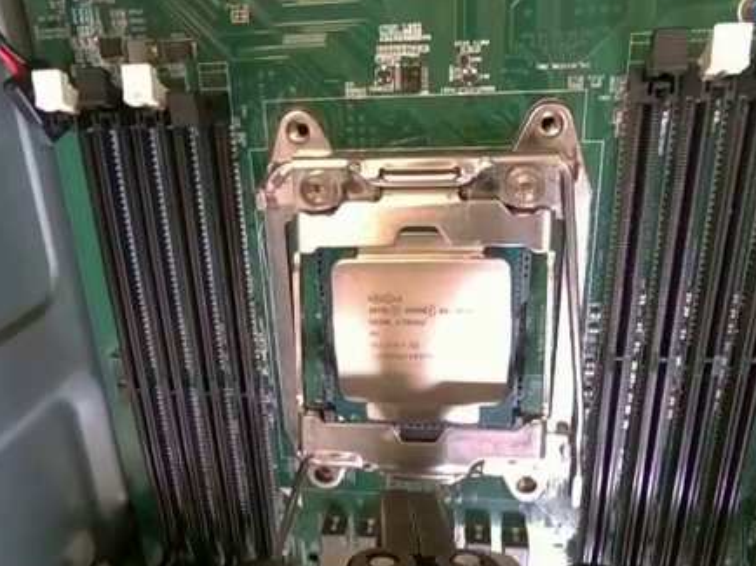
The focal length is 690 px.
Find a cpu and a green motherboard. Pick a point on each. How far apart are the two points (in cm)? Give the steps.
Cpu: pixel (418, 328), depth: about 16.4 cm
Green motherboard: pixel (370, 20), depth: about 14.6 cm
Difference in the image plane: about 6.7 cm
Depth difference = 16.4 - 14.6 = 1.8 cm
Total distance = sqrt(difference in the image plane^2 + depth difference^2) = sqrt(6.7^2 + 1.8^2) = 6.9 cm
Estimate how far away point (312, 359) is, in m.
0.178
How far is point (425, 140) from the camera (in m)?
0.154
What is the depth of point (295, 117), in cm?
15.6
